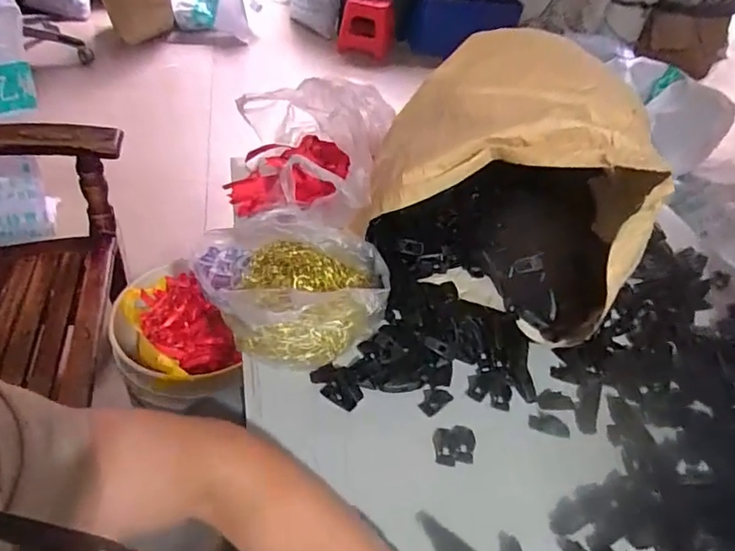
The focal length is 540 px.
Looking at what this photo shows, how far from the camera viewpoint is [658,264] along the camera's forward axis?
2.866 ft

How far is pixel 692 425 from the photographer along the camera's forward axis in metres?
0.639

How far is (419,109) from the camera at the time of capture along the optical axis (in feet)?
2.545

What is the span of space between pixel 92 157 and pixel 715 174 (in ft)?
7.229

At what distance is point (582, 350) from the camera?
2.282ft

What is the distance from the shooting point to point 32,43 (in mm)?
2300

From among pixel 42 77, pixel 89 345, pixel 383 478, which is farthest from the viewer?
pixel 42 77

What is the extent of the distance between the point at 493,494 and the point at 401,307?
252 mm

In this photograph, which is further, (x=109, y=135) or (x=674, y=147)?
(x=674, y=147)

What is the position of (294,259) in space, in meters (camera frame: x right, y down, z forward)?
(-0.093, -0.021, 0.673)

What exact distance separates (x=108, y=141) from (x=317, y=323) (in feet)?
2.180

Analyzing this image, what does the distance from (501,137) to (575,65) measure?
9.90 inches

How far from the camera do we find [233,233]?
675mm

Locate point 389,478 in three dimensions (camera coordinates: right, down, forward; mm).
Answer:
(22, 205, 541)

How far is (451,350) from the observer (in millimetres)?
659

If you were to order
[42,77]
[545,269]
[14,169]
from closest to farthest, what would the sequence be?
[545,269]
[14,169]
[42,77]

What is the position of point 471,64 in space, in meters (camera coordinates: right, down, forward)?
(0.152, -0.310, 0.793)

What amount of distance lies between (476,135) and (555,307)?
0.798 feet

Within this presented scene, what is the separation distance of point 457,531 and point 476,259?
1.148 feet

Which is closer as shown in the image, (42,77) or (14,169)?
(14,169)

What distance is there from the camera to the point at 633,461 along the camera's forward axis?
598 mm

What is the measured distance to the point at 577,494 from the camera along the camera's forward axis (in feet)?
1.825

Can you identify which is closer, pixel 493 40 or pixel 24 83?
pixel 493 40
